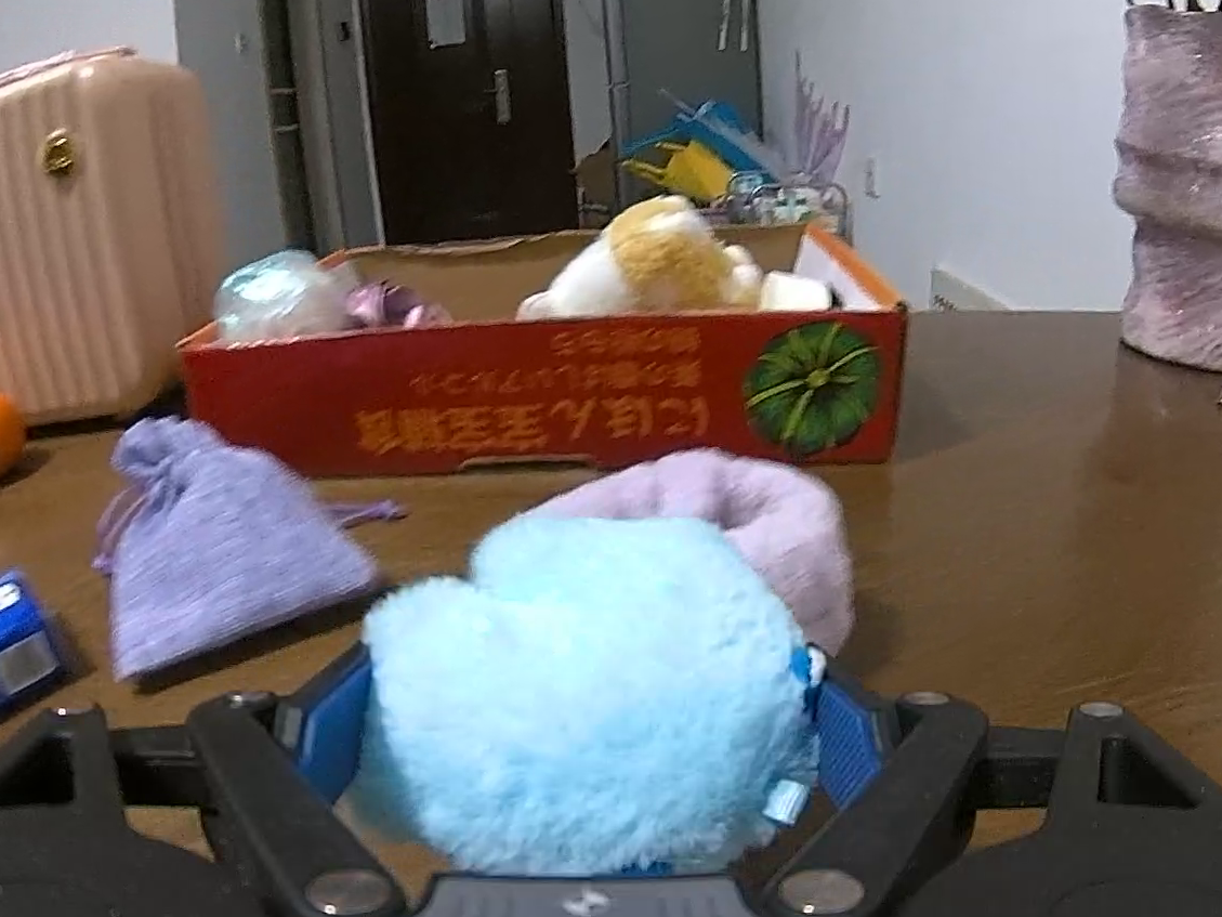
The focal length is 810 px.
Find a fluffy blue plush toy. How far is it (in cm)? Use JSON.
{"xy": [595, 704], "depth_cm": 11.0}
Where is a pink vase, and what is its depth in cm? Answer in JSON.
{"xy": [1203, 171], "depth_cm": 37.2}
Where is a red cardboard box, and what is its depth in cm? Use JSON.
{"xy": [481, 391], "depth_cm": 33.8}
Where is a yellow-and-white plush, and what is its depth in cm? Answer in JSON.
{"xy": [655, 259], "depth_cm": 40.8}
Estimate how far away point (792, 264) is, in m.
0.522
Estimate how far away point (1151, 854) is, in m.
0.052
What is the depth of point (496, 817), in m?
0.105
